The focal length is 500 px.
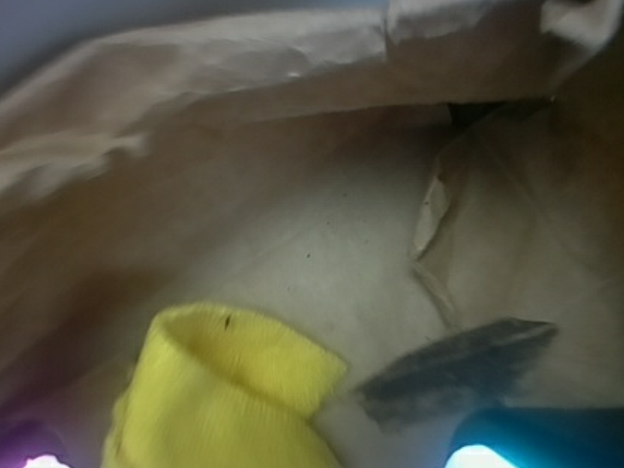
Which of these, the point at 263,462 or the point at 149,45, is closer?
the point at 149,45

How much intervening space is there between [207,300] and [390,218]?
75 mm

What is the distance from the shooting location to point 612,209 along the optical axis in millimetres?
181

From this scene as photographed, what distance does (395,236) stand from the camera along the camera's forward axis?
7.52 inches

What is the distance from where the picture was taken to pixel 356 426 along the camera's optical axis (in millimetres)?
176

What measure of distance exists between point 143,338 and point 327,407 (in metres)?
0.073

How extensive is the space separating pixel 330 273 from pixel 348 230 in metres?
0.018

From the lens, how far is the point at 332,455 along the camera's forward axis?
166 millimetres

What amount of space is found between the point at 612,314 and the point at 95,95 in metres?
0.184

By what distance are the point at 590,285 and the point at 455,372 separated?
0.208 feet

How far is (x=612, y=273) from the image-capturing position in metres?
0.185

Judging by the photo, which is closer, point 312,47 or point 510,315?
point 312,47

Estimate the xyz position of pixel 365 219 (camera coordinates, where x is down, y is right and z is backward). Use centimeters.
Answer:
(-0.5, 2.0, -19.2)

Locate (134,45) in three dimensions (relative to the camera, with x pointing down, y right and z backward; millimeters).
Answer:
(-38, -35, -97)

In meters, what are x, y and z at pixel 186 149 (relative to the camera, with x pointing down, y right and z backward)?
(-0.027, -0.039, -0.155)

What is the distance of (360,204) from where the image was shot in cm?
19.3

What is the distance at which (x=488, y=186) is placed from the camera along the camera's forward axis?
19.3 cm

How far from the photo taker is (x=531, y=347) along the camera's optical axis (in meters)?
0.175

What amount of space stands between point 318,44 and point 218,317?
92 millimetres

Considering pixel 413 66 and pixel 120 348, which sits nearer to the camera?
pixel 413 66

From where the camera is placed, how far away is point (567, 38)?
83 millimetres
